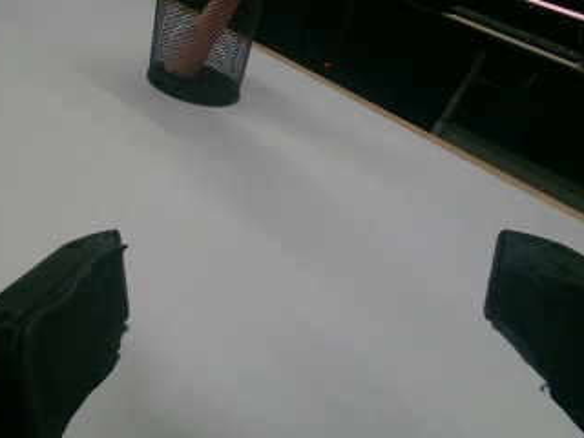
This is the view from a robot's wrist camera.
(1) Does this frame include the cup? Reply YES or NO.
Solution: YES
